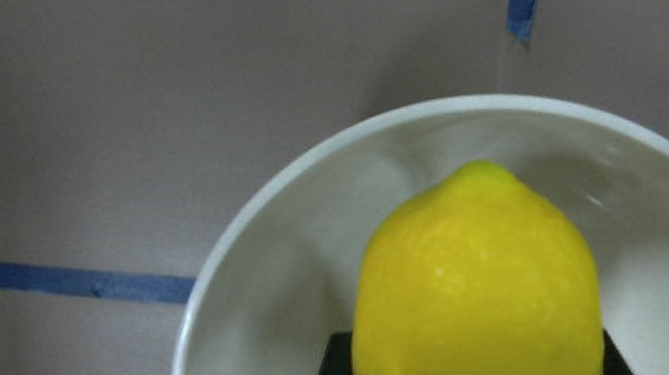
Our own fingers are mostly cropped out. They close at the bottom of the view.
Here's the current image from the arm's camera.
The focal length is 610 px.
alignment move for the yellow lemon at (480, 327)? 0 in right and 1 in up.
Tell me the distance between the camera and the yellow lemon at (480, 327). Depth: 5 in.
